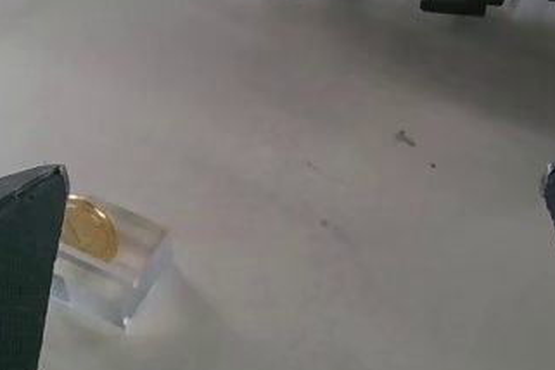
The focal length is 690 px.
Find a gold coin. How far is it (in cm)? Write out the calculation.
Location: (89, 229)
Opposite edges: (81, 249), (100, 210)
Apparent span = sqrt((100 - 81)**2 + (249 - 210)**2) = 43 px
Real span ~ 1.2 cm
Depth = focal length * real span / apparent span = 690 * 1.2 / 43 = 19.3 cm
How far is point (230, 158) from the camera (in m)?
0.237
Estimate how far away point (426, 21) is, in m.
0.286
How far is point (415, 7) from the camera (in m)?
0.293
